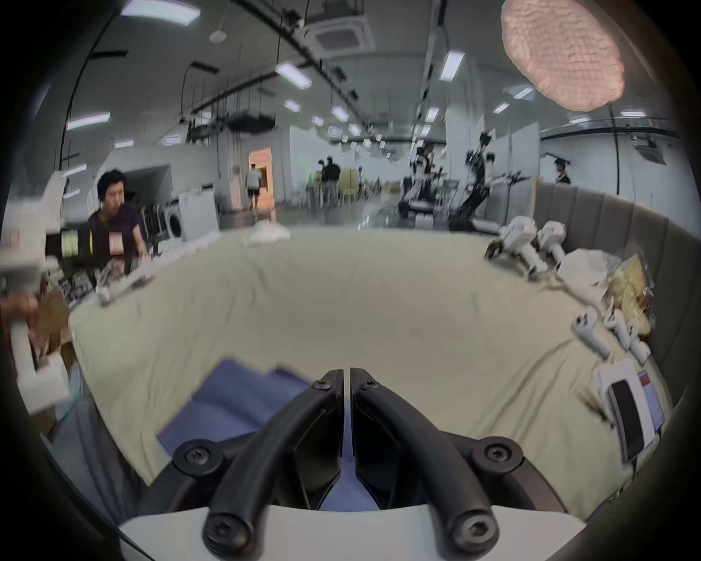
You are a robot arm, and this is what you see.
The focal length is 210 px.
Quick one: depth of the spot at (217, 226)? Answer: About 246 centimetres
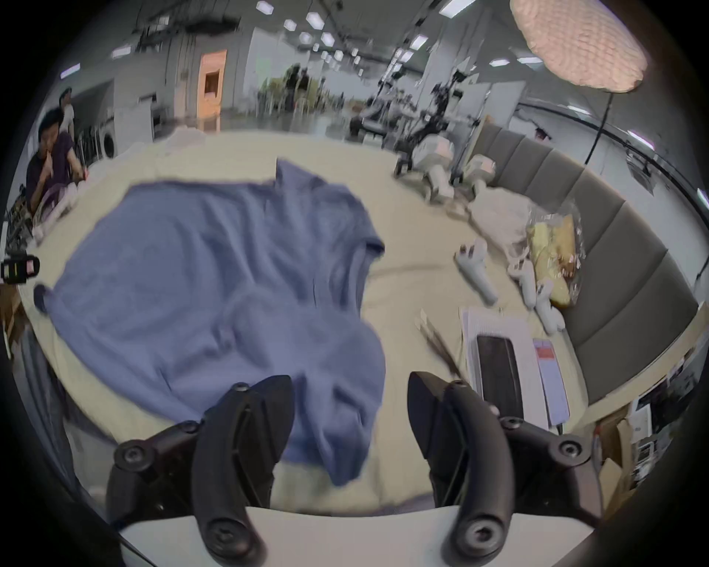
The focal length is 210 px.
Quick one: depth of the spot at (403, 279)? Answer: About 32 centimetres
